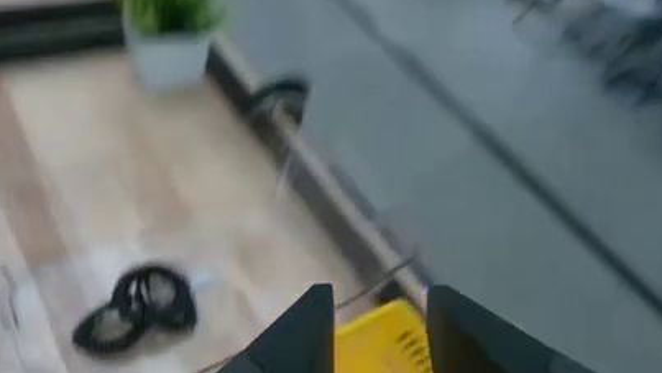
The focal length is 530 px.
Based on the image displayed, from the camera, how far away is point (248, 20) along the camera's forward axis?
2310 mm

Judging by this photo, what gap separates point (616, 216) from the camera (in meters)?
2.016

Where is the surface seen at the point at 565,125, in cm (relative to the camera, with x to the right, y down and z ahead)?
(103.5, -26.6, 235.8)

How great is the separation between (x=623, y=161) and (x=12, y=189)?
238.5 cm

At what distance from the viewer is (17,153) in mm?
449

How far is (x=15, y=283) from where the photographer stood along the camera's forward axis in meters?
0.373

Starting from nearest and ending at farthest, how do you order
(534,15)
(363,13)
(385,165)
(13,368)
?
1. (13,368)
2. (385,165)
3. (363,13)
4. (534,15)

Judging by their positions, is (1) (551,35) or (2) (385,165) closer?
(2) (385,165)

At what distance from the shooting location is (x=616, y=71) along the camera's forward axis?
2824mm

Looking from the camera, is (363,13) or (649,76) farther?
(649,76)

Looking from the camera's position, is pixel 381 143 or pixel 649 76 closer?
pixel 381 143

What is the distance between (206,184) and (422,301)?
21.4 centimetres

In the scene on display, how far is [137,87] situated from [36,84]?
9.1 cm

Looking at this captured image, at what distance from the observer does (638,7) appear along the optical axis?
310.4cm

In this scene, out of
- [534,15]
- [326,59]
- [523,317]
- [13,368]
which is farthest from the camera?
[534,15]

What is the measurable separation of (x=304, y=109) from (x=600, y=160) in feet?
6.744

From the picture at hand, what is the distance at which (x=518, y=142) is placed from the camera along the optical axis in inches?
86.15

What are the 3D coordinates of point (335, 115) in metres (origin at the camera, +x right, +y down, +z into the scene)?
(0.018, -0.263, 2.021)

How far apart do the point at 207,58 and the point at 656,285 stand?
71.58 inches

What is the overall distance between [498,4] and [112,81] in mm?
2896

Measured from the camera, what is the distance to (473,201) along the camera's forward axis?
1.884 m

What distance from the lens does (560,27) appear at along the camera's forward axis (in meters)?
3.043

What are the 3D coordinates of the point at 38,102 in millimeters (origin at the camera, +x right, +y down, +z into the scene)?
(-271, -77, 494)
